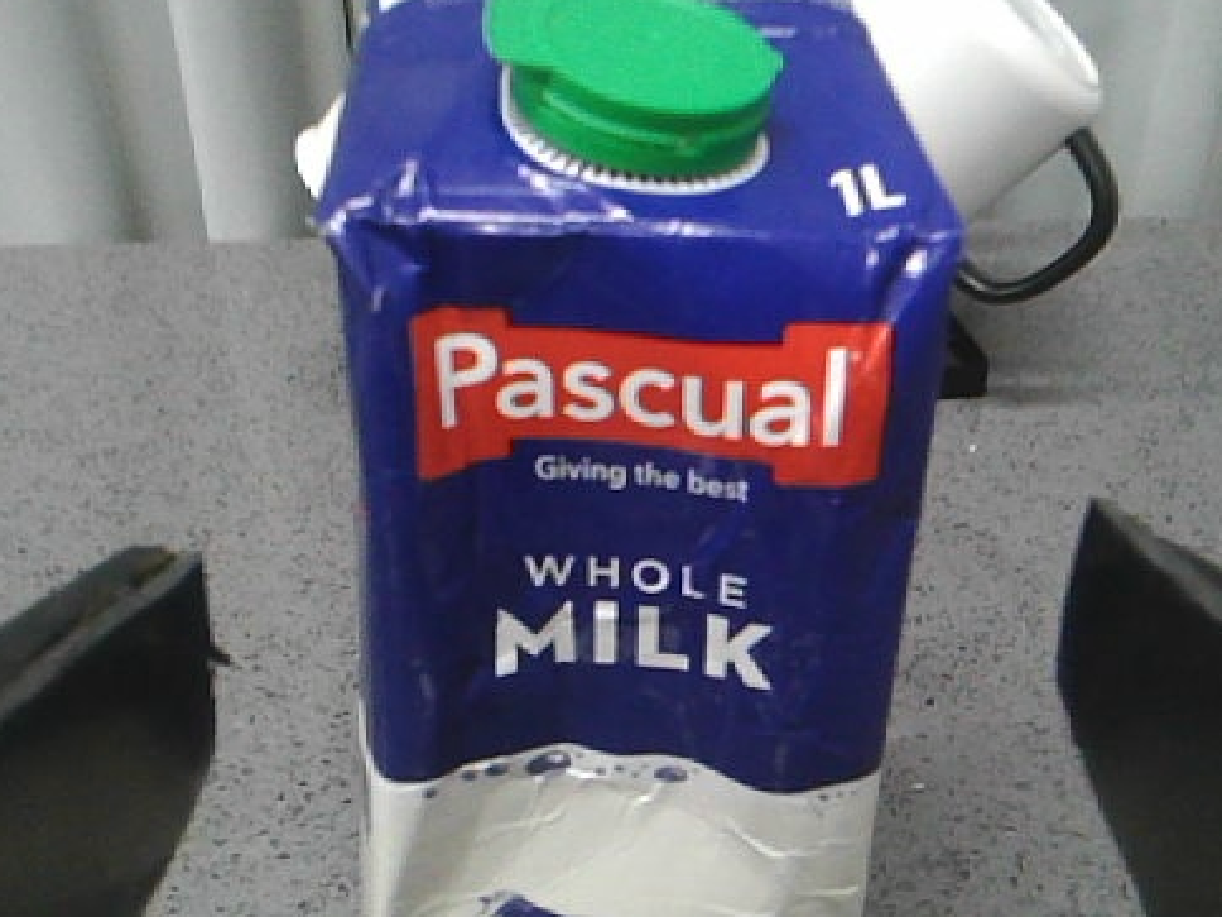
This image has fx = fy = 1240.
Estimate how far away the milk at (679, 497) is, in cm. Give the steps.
Real size ≈ 6.7 cm
Opposite edges: (359, 457), (917, 527)
Apparent size = sqrt((917 - 359)^2 + (527 - 457)^2) = 562 px
Distance = focal length * real size / apparent size = 1240 * 6.7 / 562 = 14.8 cm
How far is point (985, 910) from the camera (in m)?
0.278
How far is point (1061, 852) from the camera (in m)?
0.292
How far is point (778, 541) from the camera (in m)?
0.149
